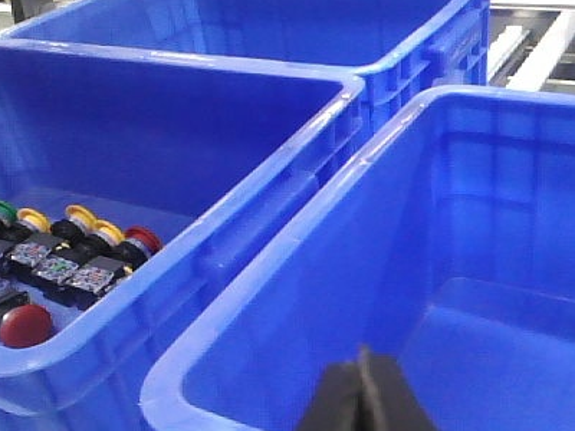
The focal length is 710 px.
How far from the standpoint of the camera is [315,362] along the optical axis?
382 mm

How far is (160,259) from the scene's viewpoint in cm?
35.5

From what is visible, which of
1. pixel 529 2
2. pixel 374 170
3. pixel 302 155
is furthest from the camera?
pixel 529 2

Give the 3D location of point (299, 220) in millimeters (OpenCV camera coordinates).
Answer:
(6, 3, 365)

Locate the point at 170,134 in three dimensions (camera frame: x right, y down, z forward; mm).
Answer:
(-103, -72, 639)

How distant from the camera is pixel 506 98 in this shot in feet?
1.515

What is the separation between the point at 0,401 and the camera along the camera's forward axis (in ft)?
1.050

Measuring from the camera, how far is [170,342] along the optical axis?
0.368 metres

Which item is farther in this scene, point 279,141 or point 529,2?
point 529,2

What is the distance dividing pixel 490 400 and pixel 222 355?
0.746ft

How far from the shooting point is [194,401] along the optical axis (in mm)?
288

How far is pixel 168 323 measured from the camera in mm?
365

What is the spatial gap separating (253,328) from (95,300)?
0.295 metres

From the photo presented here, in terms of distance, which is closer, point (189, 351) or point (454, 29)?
point (189, 351)

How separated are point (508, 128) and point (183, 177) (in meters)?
0.311

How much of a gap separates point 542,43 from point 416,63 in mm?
432

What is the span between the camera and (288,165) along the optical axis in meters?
0.432

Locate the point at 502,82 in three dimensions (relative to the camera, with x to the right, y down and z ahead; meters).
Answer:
(0.307, -0.190, 0.993)

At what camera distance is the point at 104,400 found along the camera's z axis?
1.105 feet

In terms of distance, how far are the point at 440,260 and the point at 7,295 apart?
341 mm

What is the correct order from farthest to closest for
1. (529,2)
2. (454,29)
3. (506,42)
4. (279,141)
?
1. (529,2)
2. (506,42)
3. (454,29)
4. (279,141)

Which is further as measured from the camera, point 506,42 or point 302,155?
point 506,42

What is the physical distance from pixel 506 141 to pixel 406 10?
38.2cm
